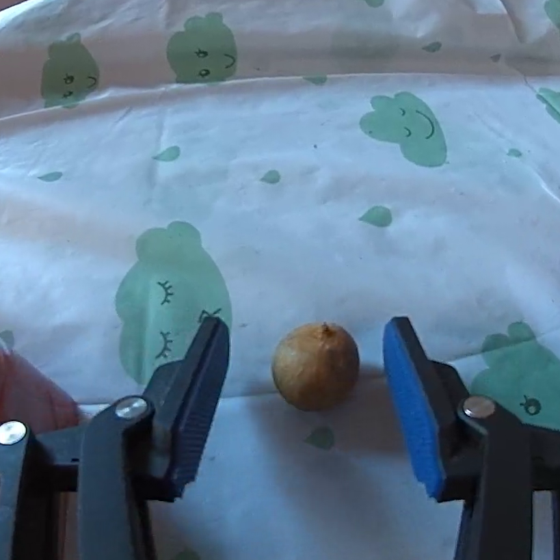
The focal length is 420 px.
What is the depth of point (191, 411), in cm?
7.8
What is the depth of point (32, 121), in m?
0.214
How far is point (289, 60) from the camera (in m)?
0.242
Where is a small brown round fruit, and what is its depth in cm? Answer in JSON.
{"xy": [314, 367], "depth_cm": 10.4}
